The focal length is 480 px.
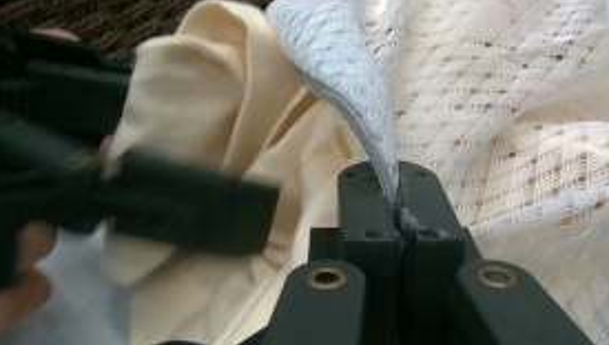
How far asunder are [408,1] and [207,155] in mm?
87

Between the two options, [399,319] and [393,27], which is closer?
[399,319]

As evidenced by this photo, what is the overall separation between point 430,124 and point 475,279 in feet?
0.260

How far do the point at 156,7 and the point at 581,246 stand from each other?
10.92 inches

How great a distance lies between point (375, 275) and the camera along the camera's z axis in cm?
7.9

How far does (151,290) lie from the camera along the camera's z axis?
0.193 meters

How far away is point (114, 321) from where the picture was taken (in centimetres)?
20.6

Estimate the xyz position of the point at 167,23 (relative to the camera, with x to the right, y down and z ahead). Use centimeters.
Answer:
(-8.5, -9.4, 31.7)

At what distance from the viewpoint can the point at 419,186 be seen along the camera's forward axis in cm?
9.6

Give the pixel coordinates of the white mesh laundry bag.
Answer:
(572, 111)

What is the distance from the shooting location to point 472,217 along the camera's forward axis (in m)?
0.126

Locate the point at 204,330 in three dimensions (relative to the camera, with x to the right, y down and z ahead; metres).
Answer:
(-0.035, 0.056, 0.172)

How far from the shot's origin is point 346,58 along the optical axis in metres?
0.116

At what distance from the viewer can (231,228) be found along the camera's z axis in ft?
0.468

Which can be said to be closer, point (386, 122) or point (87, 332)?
point (386, 122)

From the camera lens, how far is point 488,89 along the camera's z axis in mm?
148

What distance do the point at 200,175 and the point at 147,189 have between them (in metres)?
0.014

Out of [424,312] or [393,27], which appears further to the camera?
[393,27]
